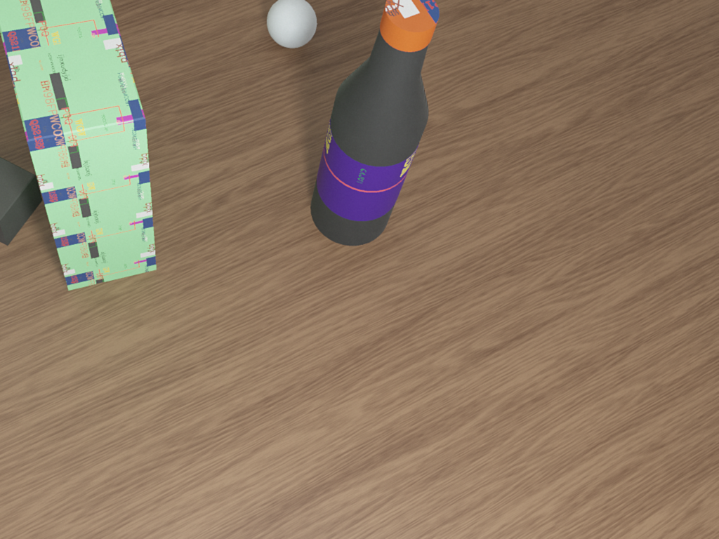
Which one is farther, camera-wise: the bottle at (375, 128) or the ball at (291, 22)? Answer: The ball.
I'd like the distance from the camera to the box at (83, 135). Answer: Around 0.514 metres.
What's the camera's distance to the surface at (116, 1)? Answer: Around 0.785 metres.
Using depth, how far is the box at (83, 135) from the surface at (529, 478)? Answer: Around 0.374 metres.
